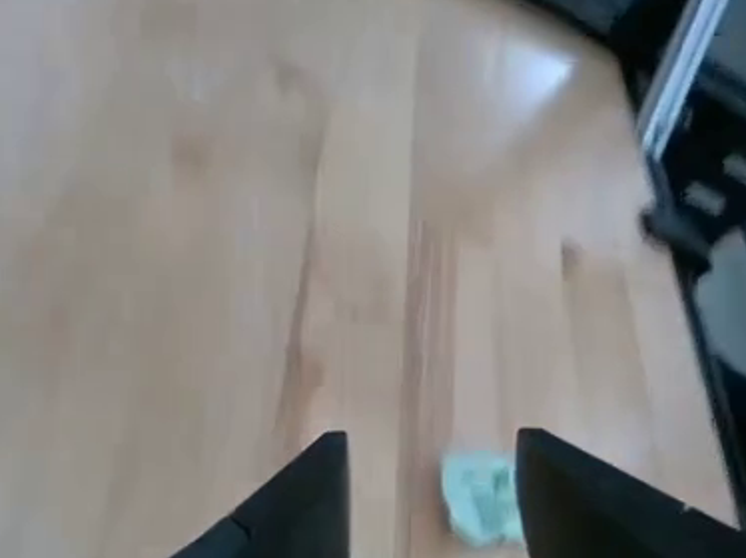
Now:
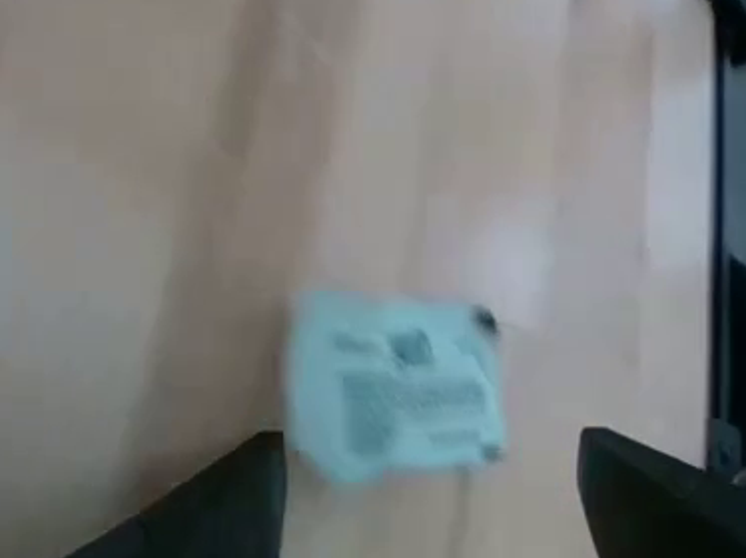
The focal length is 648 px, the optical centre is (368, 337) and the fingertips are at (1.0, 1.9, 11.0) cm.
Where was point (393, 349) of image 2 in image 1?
[495, 479]
